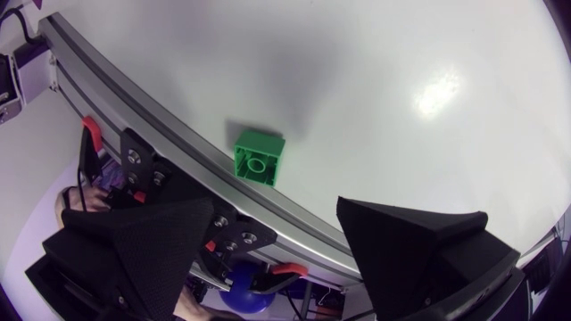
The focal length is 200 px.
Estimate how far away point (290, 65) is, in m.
0.113
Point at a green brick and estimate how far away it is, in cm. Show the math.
Pixel: (260, 158)
Edge pixels: (250, 179), (263, 131)
Size in pixels = sqrt((263 - 250)^2 + (179 - 131)^2) = 50 px
Physical size: about 3.7 cm
Depth = focal length * physical size / size in pixels = 200 * 3.7 / 50 = 14.8 cm
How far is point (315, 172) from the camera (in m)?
0.161
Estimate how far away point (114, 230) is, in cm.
3.5
